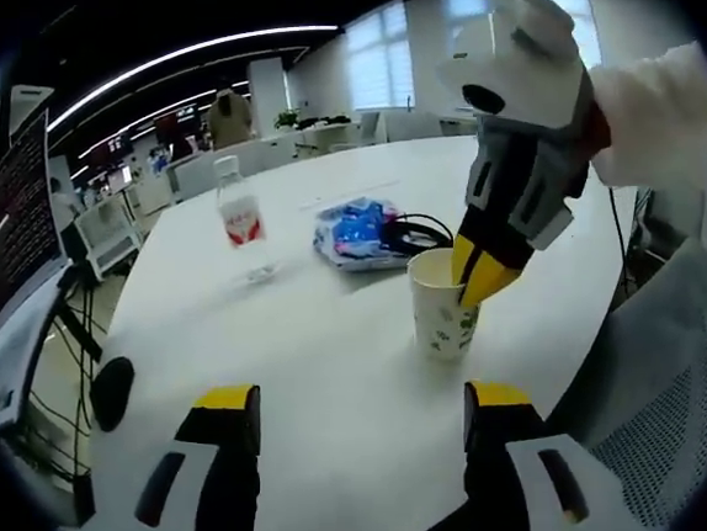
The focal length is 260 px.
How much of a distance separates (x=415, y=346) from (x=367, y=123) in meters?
2.781

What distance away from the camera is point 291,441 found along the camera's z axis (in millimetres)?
169

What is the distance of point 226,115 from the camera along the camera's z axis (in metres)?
2.123

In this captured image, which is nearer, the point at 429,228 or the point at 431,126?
the point at 429,228

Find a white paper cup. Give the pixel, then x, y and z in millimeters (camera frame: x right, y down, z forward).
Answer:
[439, 327], at (67, 48, 193)

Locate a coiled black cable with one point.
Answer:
[419, 232]

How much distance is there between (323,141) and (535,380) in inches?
149.60

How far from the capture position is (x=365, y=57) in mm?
3204

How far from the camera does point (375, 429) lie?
0.568ft

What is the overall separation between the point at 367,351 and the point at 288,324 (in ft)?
0.320

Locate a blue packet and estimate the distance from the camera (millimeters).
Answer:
(357, 232), 386 millimeters

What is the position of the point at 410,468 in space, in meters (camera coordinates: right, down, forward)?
(0.040, 0.145, 0.141)

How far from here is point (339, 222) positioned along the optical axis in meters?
0.430

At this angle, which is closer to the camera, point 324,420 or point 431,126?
point 324,420

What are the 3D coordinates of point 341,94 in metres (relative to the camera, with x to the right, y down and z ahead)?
(-0.244, -3.225, 4.138)

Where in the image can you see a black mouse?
[111, 392]

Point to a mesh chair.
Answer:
[663, 398]

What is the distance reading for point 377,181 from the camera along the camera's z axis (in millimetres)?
681

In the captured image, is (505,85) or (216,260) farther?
(216,260)

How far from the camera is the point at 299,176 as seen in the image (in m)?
0.843

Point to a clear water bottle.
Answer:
(242,219)

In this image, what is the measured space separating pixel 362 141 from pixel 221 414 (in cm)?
291.1

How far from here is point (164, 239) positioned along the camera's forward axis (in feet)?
1.911
